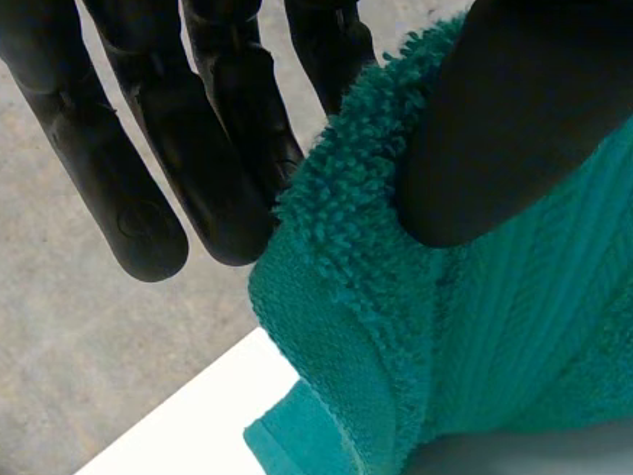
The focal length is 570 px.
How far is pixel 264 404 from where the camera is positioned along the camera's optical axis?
1.433 feet

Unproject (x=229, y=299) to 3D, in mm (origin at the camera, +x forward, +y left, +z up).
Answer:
(645, 99, -71)

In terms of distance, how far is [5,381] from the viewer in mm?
591

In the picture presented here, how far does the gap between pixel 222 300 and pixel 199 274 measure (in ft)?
0.13

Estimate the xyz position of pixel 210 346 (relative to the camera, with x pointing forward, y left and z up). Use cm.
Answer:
(64.3, 12.1, -12.5)

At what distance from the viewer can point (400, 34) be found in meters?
0.68

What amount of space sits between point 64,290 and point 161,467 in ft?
0.78

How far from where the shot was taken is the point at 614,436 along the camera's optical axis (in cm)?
20.5

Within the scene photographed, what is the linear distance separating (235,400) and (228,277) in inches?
7.25

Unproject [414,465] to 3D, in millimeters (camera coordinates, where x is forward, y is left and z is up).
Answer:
(254, -45, -104)

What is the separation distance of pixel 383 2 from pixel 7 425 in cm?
63.0

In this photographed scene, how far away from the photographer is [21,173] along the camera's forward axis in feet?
1.91

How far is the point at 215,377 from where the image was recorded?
0.59 metres

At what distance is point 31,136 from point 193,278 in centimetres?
22.2

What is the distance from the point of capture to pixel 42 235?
0.59m

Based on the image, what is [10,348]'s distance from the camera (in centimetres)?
59.0

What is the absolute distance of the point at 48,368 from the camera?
0.60 metres

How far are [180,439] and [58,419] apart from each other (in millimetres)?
196
